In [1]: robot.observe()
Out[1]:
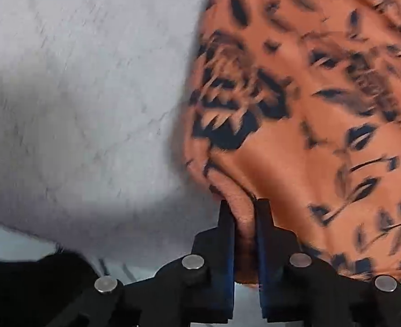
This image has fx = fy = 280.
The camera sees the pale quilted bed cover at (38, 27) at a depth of 12.9 cm.
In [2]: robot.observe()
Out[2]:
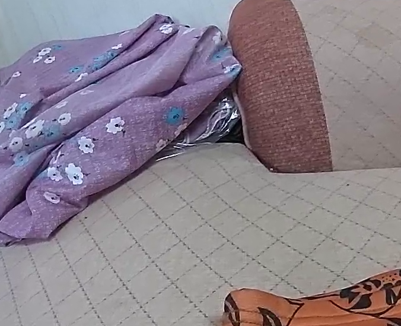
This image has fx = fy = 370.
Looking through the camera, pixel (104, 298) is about 28.3 cm away.
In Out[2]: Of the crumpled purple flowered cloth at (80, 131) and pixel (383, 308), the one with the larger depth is the crumpled purple flowered cloth at (80, 131).
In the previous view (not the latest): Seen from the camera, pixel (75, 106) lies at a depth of 13.1 cm.
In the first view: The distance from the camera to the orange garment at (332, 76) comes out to 17.8 cm.
